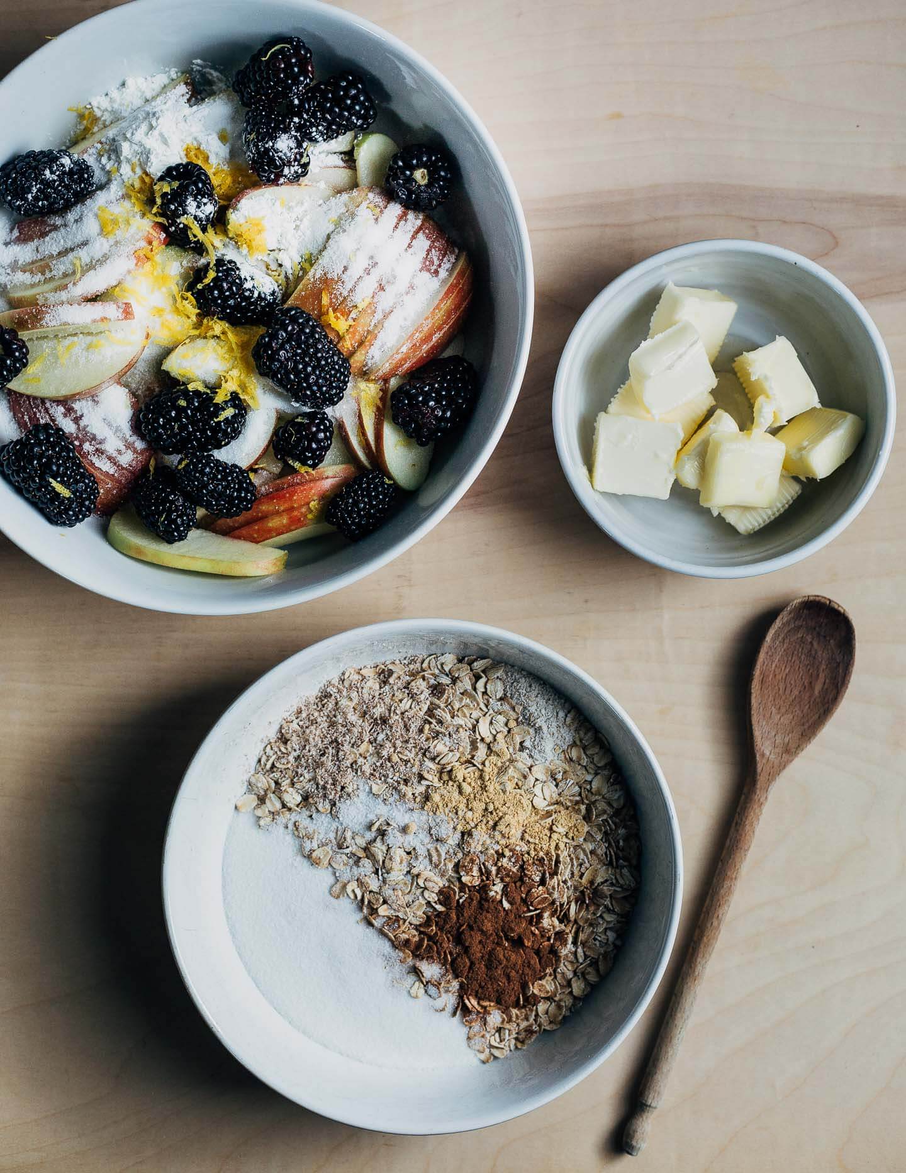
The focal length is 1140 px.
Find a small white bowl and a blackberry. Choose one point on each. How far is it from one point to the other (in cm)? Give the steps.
Small white bowl: pixel (339, 1070), depth ≈ 39.2 cm
Blackberry: pixel (191, 420), depth ≈ 34.4 cm
Difference in the image plane ≈ 22.0 cm
Depth difference = 39.2 − 34.4 = 4.8 cm
Straight-line distance = √(difference in the image plane² + depth difference²) = √(22.0² + 4.8²) = 22.5 cm
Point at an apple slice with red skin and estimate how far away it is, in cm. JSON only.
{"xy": [286, 499], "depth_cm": 36.6}
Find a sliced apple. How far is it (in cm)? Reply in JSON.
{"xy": [194, 550], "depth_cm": 36.4}
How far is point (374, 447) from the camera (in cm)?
36.8
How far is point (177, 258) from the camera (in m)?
0.354
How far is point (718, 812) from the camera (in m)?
0.405
